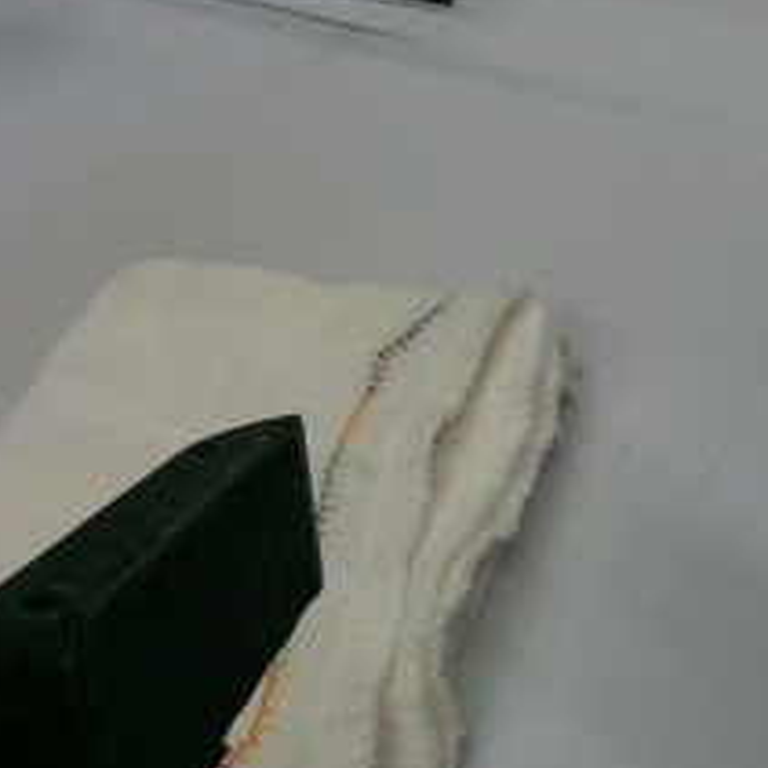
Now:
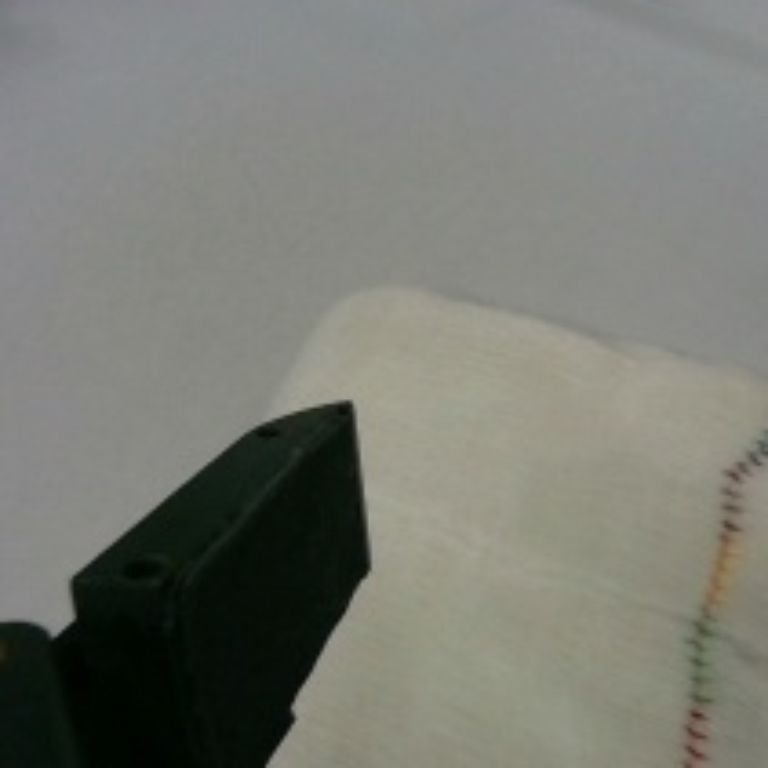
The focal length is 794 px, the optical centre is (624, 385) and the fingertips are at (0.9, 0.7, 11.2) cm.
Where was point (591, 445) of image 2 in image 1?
[282, 348]
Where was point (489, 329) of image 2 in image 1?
[225, 278]
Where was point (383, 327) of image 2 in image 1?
[144, 288]
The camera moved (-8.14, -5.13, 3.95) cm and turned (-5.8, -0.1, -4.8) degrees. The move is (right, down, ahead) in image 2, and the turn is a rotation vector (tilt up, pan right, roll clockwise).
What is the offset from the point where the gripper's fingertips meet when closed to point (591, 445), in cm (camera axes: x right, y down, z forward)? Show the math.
Same point in image 1: (282, 348)
Lens distortion: small
Corrected for the turn = (282, 348) rotated by (5.8, 0.1, 4.8) degrees = (287, 238)
Disparity in x = 287 - 591 = -304 px
Pixels from centre = 287 - 624 = -337 px
Depth = (focal length × move right - pixels from centre × move ahead) / disparity = (794 × (-8.14) - (-337) × 3.95) / (-304) = (-6463.16 - (-1331.15)) / (-304) = -5132.01 / (-304) = 16.9 cm
Right of the camera = (x - centre x) × depth / focal length = (591 - 624) × 16.9 / 794 = -0.7 cm
Down from the camera = (y - centre y) × depth / focal length = (445 - 385) × 16.9 / 794 = 1.3 cm
From the fingertips = (right, down, depth) - fingertips = (-0.7, 1.3, 16.9) - (0.9, 0.7, 11.2) = (-1.6, 0.6, 5.7) cm
Would the fingertips close on that exact spot? no
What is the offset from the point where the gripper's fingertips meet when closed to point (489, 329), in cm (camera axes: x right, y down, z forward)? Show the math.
Same point in image 1: (225, 278)
Lens distortion: small
Corrected for the turn = (225, 278) rotated by (5.8, 0.1, 4.8) degrees = (232, 161)
Disparity in x = 232 - 489 = -257 px
Pixels from centre = 232 - 624 = -392 px
Depth = (focal length × move right - pixels from centre × move ahead) / disparity = (794 × (-8.14) - (-392) × 3.95) / (-257) = (-6463.16 - (-1548.4)) / (-257) = -4914.76 / (-257) = 19.1 cm
Right of the camera = (x - centre x) × depth / focal length = (489 - 624) × 19.1 / 794 = -3.2 cm
Down from the camera = (y - centre y) × depth / focal length = (329 - 385) × 19.1 / 794 = -1.3 cm
From the fingertips = (right, down, depth) - fingertips = (-3.2, -1.3, 19.1) - (0.9, 0.7, 11.2) = (-4.1, -2.0, 7.9) cm
Would the fingertips close on that exact spot? no
